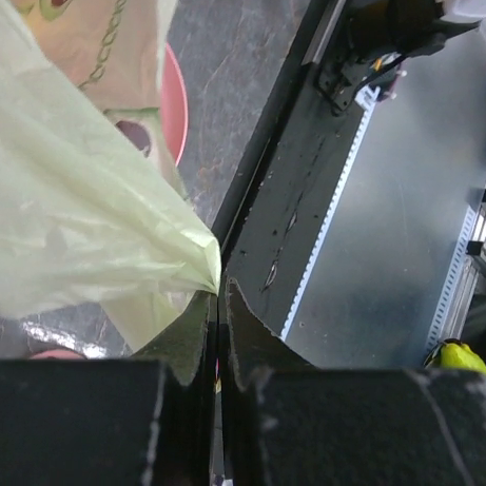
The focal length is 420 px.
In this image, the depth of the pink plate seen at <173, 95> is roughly 36.9 centimeters.
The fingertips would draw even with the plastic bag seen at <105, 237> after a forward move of 1.1 centimeters.
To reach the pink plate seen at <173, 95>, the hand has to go left.
